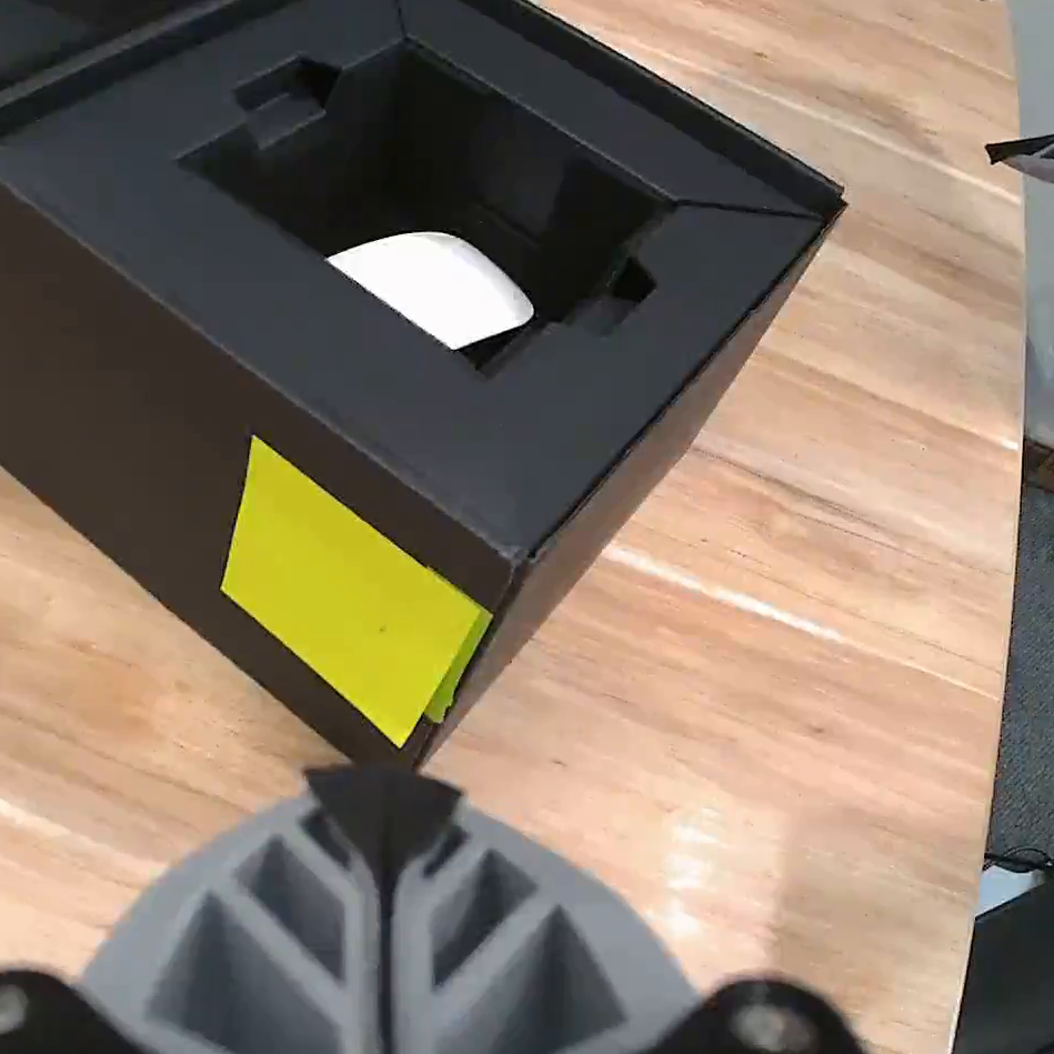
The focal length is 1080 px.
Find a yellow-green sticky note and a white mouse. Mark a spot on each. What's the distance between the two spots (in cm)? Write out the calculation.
Yellow-green sticky note: at (382, 623), depth: about 31.1 cm
White mouse: at (422, 272), depth: about 39.7 cm
Offset in the image plane: about 12.1 cm
Depth offset = 39.7 - 31.1 = 8.6 cm
Straight-line distance = sqrt(offset in the image plane^2 + depth offset^2) = sqrt(12.1^2 + 8.6^2) = 14.8 cm
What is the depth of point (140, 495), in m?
0.360
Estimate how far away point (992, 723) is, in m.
0.443
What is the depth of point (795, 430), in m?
0.525
